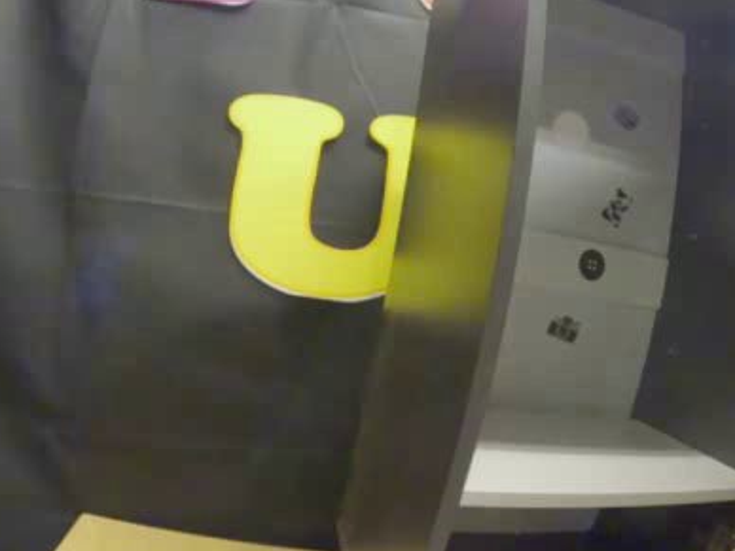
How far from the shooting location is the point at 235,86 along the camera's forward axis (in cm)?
84.2

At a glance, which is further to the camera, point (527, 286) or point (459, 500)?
point (527, 286)

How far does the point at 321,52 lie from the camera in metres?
0.876

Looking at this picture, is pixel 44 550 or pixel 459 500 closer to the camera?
pixel 459 500

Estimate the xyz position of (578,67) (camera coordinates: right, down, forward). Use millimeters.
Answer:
(292, -319, 742)

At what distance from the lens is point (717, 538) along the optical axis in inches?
20.79

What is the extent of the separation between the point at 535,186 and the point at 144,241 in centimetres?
53.4

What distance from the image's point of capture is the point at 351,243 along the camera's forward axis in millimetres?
865

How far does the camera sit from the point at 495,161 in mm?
441

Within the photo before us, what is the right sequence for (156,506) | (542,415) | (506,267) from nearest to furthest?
(506,267), (542,415), (156,506)

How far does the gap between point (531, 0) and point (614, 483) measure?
46.2 centimetres

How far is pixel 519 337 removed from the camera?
2.432ft

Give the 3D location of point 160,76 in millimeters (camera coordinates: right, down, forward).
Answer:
(-299, -338, 812)

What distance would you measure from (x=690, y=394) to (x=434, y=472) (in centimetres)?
41.2

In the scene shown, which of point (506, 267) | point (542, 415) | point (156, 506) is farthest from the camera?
point (156, 506)

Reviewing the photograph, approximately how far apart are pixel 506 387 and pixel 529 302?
0.410 ft

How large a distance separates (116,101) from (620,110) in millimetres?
712

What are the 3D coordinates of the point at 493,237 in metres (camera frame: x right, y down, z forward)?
(0.090, -0.031, 0.423)

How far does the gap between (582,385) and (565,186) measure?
295 millimetres

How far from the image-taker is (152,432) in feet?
2.688

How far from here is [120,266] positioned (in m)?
0.801

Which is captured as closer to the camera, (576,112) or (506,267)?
(506,267)

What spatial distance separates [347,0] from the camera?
0.887 meters
